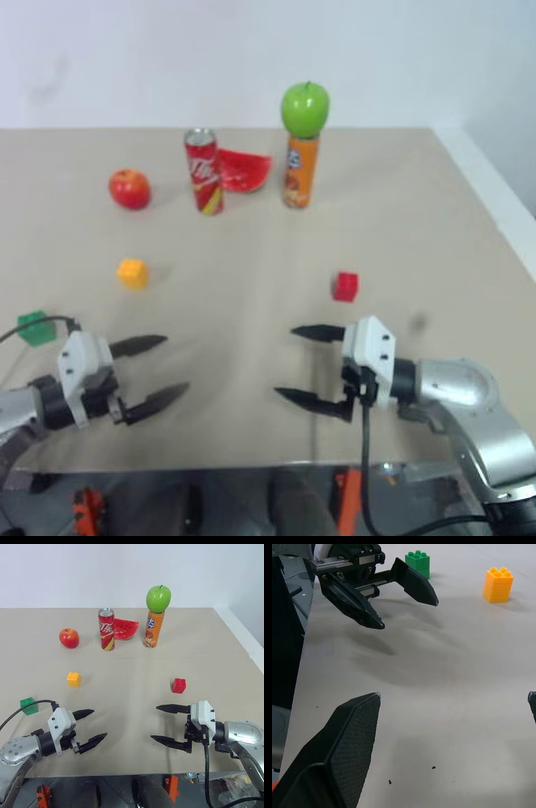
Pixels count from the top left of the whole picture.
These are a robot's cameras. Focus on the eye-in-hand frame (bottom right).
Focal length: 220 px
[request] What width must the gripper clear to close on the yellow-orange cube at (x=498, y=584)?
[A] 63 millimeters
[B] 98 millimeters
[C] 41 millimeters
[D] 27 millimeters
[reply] C
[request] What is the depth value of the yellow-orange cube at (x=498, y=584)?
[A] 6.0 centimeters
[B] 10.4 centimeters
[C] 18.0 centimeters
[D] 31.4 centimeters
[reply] D
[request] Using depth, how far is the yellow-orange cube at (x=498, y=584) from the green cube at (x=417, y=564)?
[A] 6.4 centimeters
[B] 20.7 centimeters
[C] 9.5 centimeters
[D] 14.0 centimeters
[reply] D
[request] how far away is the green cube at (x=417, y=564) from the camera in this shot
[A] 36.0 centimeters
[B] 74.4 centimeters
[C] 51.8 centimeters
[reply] A
